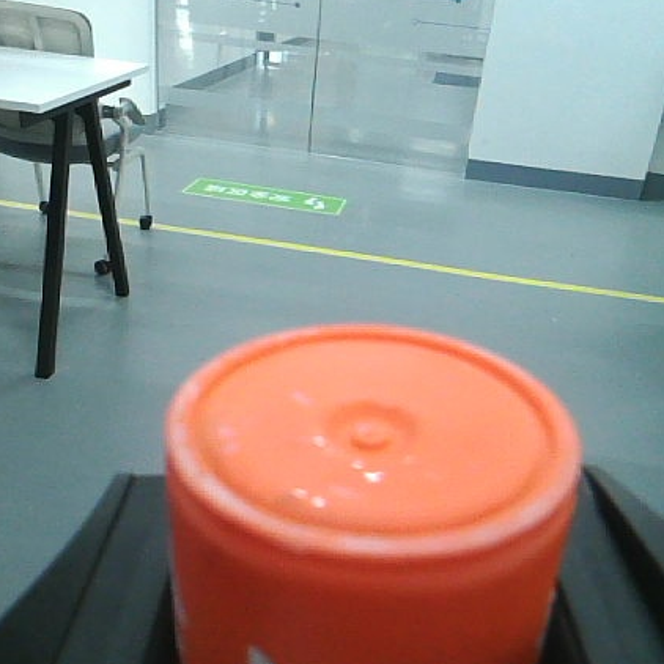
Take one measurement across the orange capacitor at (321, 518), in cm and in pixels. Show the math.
Actual size ≈ 4.0 cm
Edge pixels: (169, 518), (571, 518)
Size in pixels = 571 - 169 = 402 px
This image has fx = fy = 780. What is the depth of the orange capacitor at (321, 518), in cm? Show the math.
Distance = focal length × actual size / size in pixels = 780 × 4.0 / 402 = 7.8 cm
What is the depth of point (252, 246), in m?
3.15
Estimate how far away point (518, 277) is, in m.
3.08
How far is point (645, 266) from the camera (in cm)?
332.1
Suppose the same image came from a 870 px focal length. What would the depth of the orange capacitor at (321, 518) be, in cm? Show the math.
Distance = focal length × actual size / size in pixels = 870 × 4.0 / 402 = 8.7 cm
